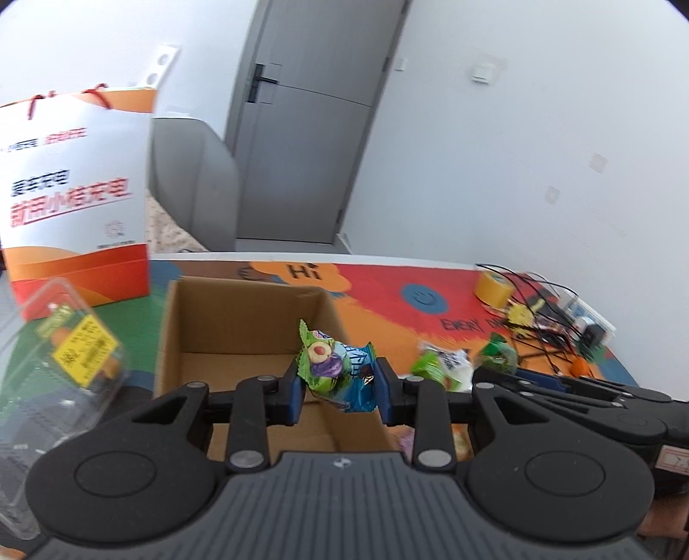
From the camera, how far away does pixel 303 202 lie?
6.728 feet

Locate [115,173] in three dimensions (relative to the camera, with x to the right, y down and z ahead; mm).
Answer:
(-244, -124, 268)

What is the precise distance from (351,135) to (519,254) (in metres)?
1.349

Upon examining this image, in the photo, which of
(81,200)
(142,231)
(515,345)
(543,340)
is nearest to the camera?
(81,200)

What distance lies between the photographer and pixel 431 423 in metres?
0.074

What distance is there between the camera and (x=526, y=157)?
0.913m

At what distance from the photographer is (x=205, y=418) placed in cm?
8.5

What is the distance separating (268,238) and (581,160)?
186.0 cm

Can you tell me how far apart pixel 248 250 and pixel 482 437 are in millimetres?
1992

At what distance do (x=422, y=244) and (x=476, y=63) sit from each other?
0.903 metres

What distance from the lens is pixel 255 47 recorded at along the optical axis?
4.385 feet

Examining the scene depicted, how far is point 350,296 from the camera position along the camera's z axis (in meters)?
0.517

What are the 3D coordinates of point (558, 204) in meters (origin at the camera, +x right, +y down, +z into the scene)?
(0.689, -0.266, 0.819)

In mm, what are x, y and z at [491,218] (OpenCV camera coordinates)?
(563, -263, 1082)

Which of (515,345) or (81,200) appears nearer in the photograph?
(81,200)

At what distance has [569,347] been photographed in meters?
0.557

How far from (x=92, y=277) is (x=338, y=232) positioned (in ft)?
6.647

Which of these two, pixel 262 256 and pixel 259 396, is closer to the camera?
pixel 259 396

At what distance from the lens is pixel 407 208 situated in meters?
1.566

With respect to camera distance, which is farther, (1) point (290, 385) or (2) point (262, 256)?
(2) point (262, 256)

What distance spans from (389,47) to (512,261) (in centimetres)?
153.9

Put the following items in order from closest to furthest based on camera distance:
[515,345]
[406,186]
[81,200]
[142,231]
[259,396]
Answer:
1. [259,396]
2. [81,200]
3. [142,231]
4. [515,345]
5. [406,186]

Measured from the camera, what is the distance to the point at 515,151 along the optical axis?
0.951 metres
